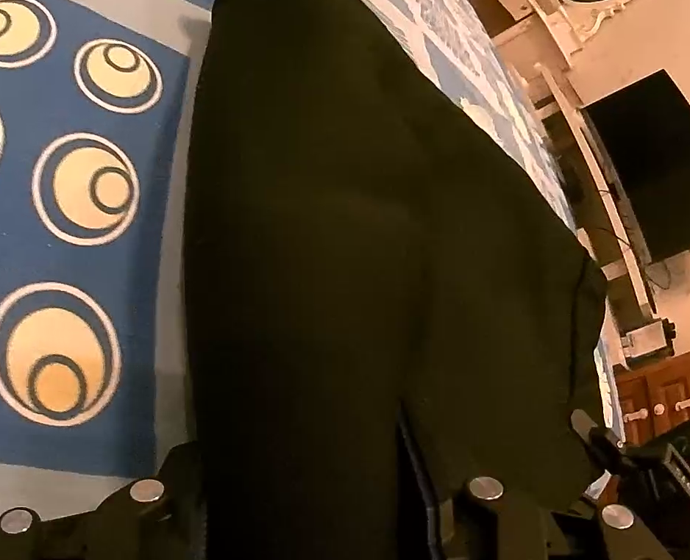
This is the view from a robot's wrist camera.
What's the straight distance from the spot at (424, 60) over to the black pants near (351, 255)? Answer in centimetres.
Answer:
38.0
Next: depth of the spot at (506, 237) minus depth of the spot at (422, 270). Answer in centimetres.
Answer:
6.3
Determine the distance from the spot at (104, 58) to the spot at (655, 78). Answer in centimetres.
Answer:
231.0
